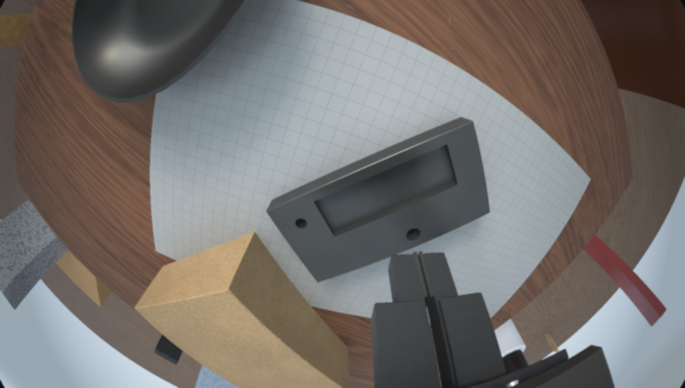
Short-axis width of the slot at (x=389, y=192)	0.03m
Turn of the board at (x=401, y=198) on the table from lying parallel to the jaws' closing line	25°
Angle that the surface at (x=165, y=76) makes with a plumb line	37°
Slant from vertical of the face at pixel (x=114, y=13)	55°
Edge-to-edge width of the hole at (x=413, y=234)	0.01m
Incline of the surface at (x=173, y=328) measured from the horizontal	0°
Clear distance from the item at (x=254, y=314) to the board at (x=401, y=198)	0.03m
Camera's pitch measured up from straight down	26°
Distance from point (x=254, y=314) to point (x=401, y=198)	0.13m
